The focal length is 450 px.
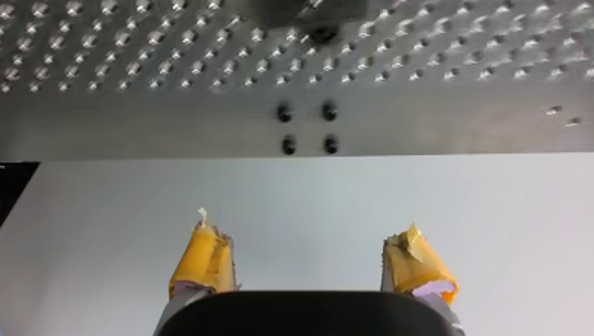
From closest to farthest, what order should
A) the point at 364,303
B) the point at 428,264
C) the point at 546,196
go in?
1. the point at 364,303
2. the point at 428,264
3. the point at 546,196

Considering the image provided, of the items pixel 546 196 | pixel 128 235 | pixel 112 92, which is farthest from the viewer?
pixel 128 235

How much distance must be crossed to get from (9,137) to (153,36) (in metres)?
0.15

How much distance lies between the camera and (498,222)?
0.44 metres

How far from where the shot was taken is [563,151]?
0.31 meters

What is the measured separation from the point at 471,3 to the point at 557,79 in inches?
2.99

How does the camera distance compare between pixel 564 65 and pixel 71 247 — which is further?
pixel 71 247

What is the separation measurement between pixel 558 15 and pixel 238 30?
170mm

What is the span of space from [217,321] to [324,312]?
0.02 metres

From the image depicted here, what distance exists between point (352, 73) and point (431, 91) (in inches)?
2.00

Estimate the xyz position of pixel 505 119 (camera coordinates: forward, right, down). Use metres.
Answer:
(0.290, 0.133, -0.031)

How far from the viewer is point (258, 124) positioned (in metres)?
0.31

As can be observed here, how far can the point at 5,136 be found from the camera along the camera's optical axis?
1.084ft

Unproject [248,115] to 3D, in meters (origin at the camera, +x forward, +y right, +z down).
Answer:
(0.302, -0.032, -0.035)

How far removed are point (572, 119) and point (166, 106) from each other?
0.26 metres

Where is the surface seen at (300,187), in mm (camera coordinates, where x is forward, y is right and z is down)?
(465, 4, 20)

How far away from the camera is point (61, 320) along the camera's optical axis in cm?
63.2

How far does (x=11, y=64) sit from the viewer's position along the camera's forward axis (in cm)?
28.4

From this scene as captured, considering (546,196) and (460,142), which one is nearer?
(460,142)

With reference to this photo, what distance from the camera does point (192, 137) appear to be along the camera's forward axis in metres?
0.32

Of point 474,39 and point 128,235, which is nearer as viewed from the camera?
point 474,39

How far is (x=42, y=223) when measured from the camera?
629 mm

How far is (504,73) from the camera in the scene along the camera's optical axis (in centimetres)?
26.6
